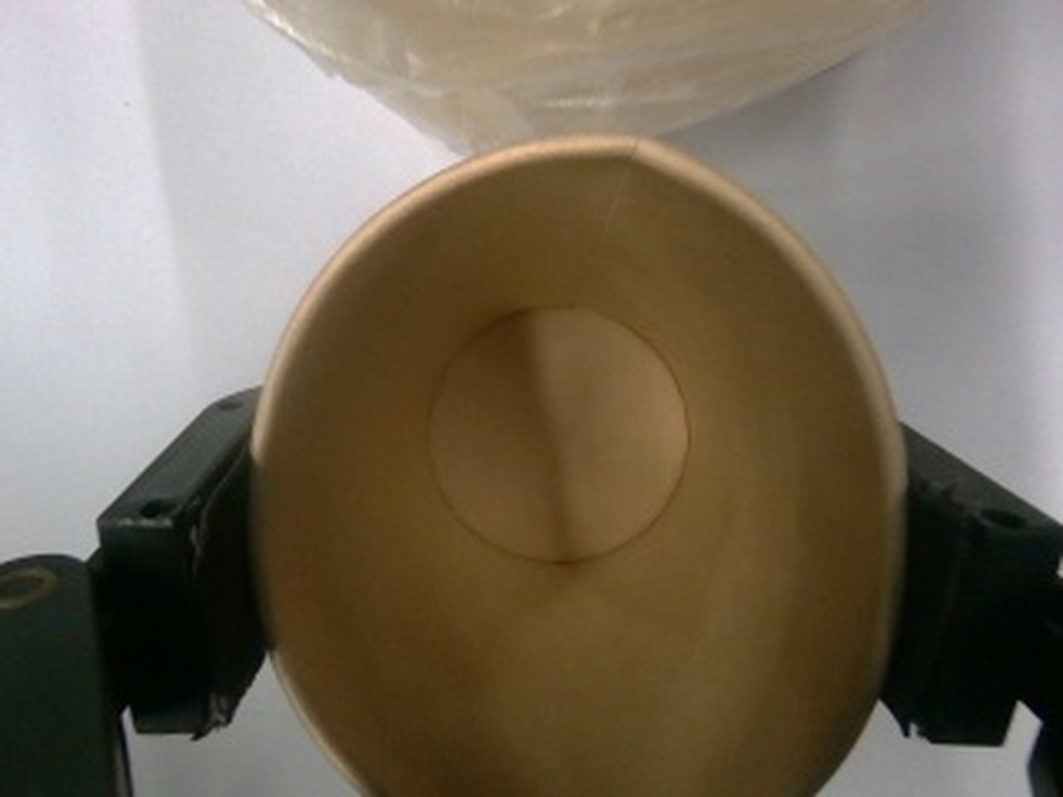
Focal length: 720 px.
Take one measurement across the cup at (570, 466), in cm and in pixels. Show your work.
Actual span ≈ 6.2 cm
Endpoints: (254, 466), (901, 466)
Span in the image = 901 - 254 = 647 px
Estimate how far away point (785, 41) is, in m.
0.124
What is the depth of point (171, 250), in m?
0.222
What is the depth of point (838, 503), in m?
0.075
